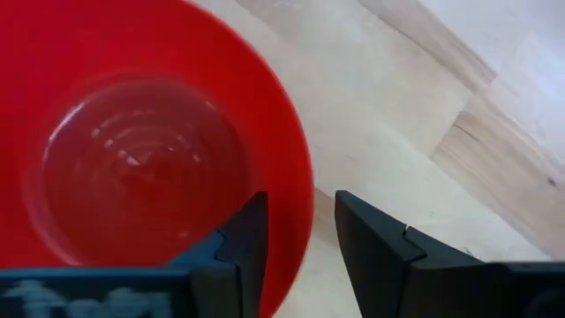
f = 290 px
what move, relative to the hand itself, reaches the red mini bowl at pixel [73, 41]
8.8 centimeters to the left, 5.9 centimeters up, 1.9 centimeters forward
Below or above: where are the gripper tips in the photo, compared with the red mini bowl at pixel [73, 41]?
below
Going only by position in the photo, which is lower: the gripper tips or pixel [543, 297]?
pixel [543, 297]
